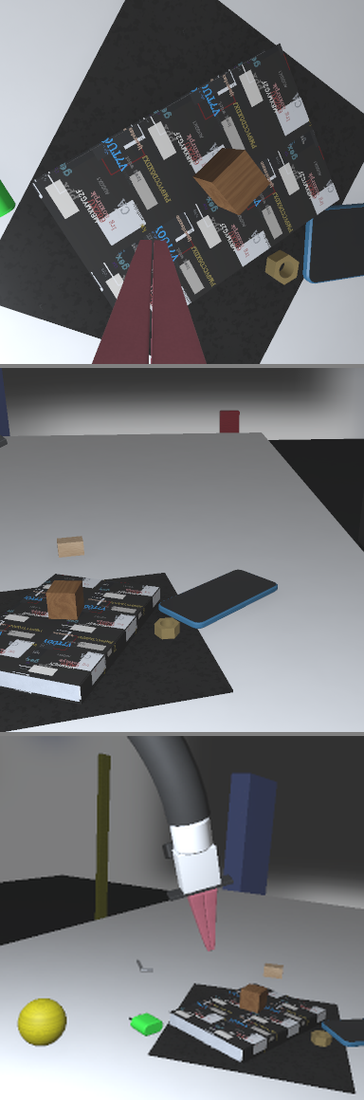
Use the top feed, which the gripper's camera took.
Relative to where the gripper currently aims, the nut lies 0.127 m right and 0.121 m down.
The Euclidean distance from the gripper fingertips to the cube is 0.113 m.
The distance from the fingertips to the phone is 0.278 m.
